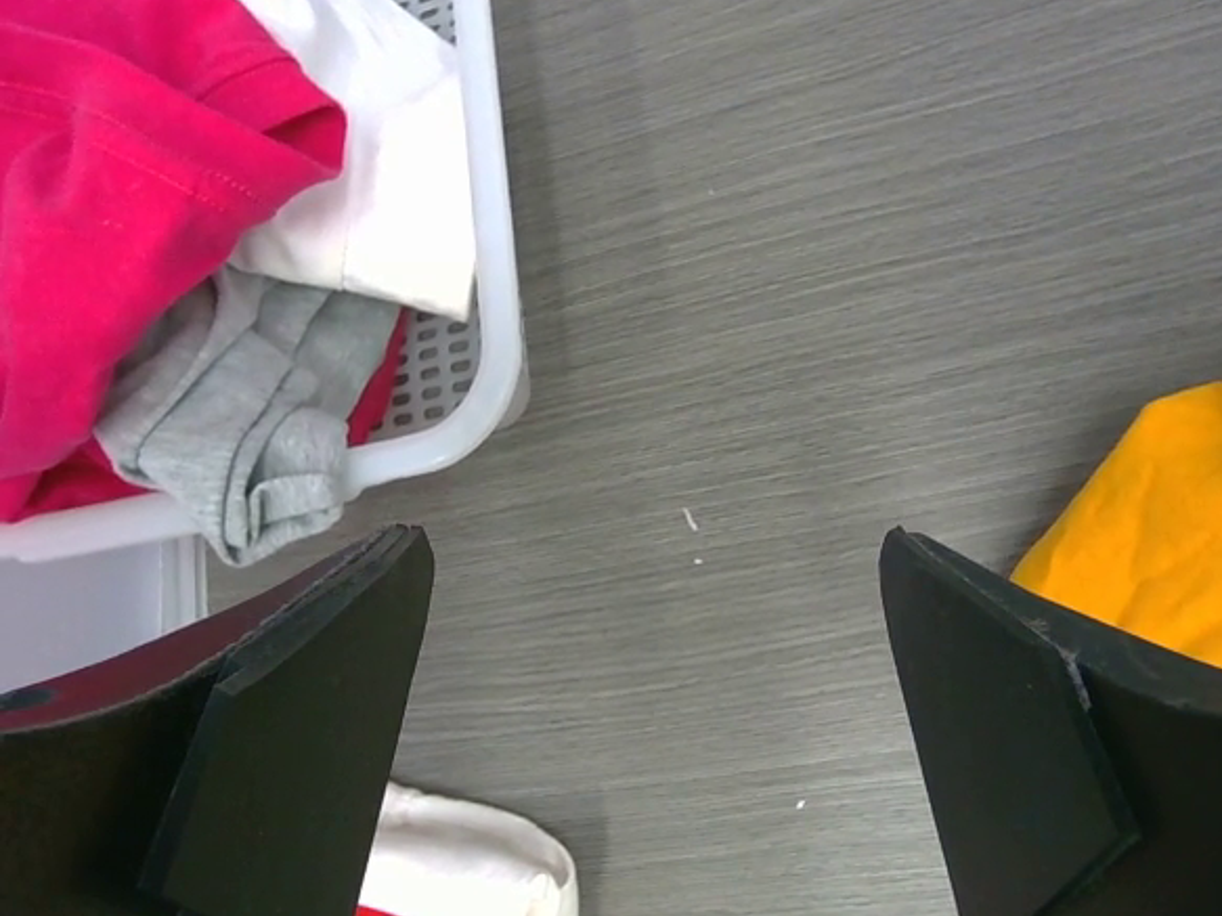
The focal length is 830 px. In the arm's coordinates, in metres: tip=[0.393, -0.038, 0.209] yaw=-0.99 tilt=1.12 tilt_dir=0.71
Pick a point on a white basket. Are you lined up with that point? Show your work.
White basket: at (434, 432)
Spot straight below the gripper: (779, 594)
Error right in the image ~ -0.097 m
Error up in the image ~ 0.048 m
Image right, in the arm's axes = (cos(yaw), sin(yaw)) = (cos(-0.99), sin(-0.99)) = (0.549, -0.836)
Image up, in the arm's axes = (-sin(yaw), cos(yaw)) = (0.836, 0.549)
Move = error right * image right + error up * image up = -0.097 * (0.549, -0.836) + 0.048 * (0.836, 0.549) = (-0.013, 0.107) m
Goal = tip + move = (0.393, -0.038) + (-0.013, 0.107) = (0.380, 0.069) m
Distance to move = sqrt((-0.013)**2 + 0.107**2) = 0.108 m
Lined up (within 0.02 m)? 0.108 >= 0.02, so no
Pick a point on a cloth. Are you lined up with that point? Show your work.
Cloth: at (384, 231)
Spot straight below the gripper: (779, 594)
Error right in the image ~ -0.133 m
Error up in the image ~ 0.131 m
Image right, in the arm's axes = (cos(yaw), sin(yaw)) = (cos(-0.99), sin(-0.99)) = (0.549, -0.836)
Image up, in the arm's axes = (-sin(yaw), cos(yaw)) = (0.836, 0.549)
Move = error right * image right + error up * image up = -0.133 * (0.549, -0.836) + 0.131 * (0.836, 0.549) = (0.036, 0.183) m
Goal = tip + move = (0.393, -0.038) + (0.036, 0.183) = (0.429, 0.145) m
Distance to move = sqrt(0.036**2 + 0.183**2) = 0.187 m
Lined up (within 0.02 m)? 0.187 >= 0.02, so no
